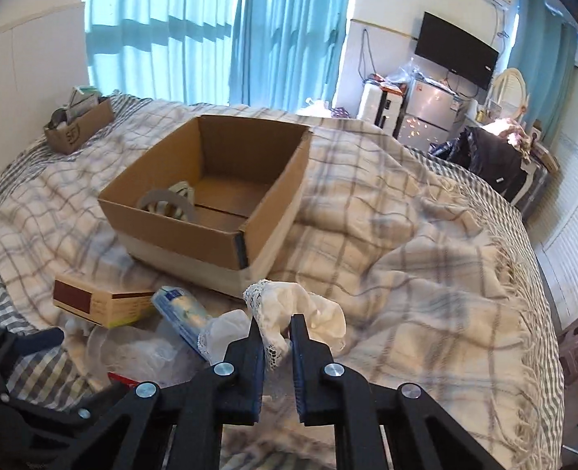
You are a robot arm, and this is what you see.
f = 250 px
camera-to-point at [275, 104] distance:
220 cm.
camera range to the point at [290, 417]:
13 cm.
viewer distance to the point at [115, 365]:
15 cm.
farther-by the point at [298, 277] vs the point at [181, 363]:
11 cm.
depth at the point at [149, 368]:
15 cm.
the point at [387, 63] z-depth:
163 cm.
the point at [115, 365] to the point at [275, 104] straight line:
247 cm.
